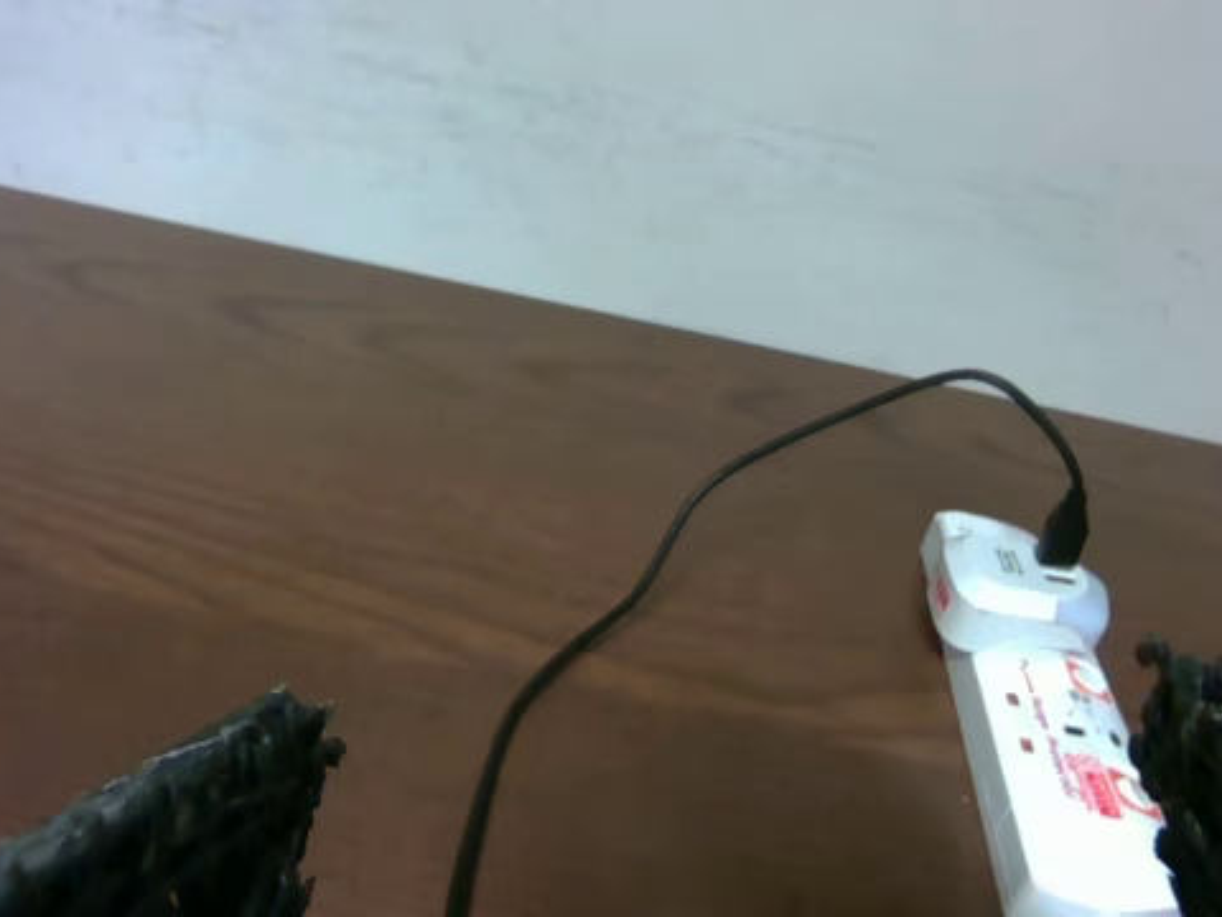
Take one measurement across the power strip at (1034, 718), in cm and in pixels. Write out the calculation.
Physical size ≈ 6.4 cm
Opposite edges: (963, 736), (1114, 699)
Size in the image = √((1114 - 963)² + (736 - 699)²) = 155 px
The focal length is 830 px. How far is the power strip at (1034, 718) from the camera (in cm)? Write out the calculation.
Distance = focal length · physical size / size in the image = 830 · 6.4 / 155 = 34.3 cm
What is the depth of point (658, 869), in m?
0.27
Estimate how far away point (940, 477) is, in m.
0.51
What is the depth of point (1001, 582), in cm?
33.3
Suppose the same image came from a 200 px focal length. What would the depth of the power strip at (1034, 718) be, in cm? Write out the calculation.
Distance = focal length · physical size / size in the image = 200 · 6.4 / 155 = 8.3 cm
